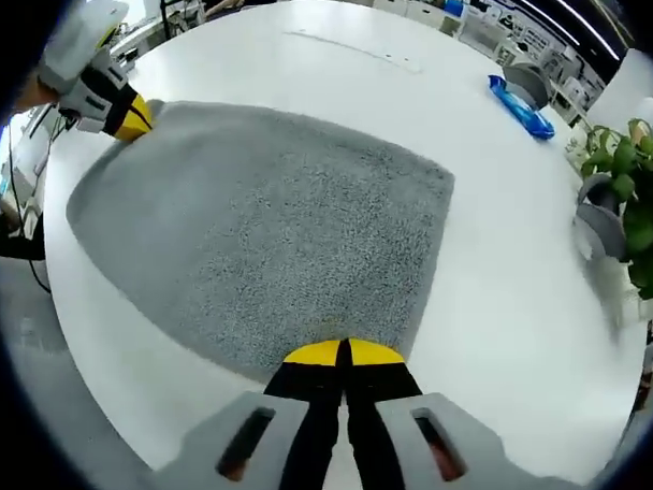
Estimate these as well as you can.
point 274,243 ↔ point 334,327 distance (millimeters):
61
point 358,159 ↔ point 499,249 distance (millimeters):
142
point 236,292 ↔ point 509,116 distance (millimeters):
471
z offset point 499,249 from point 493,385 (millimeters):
41
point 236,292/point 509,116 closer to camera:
point 236,292
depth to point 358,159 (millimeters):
162
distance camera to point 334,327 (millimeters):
121
